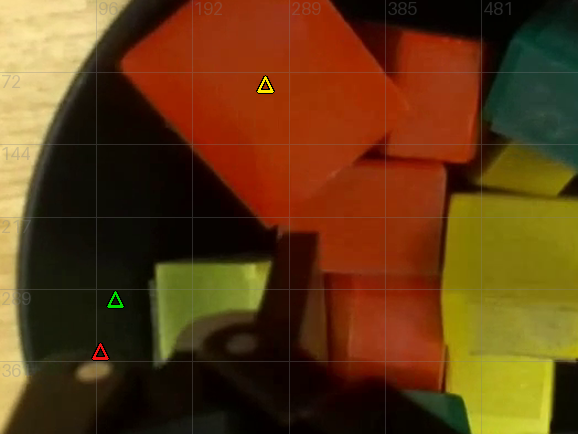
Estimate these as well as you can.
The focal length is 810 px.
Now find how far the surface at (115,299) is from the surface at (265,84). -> 6.3 cm
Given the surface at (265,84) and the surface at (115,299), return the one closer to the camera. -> the surface at (265,84)
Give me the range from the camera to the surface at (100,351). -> 18.8 cm
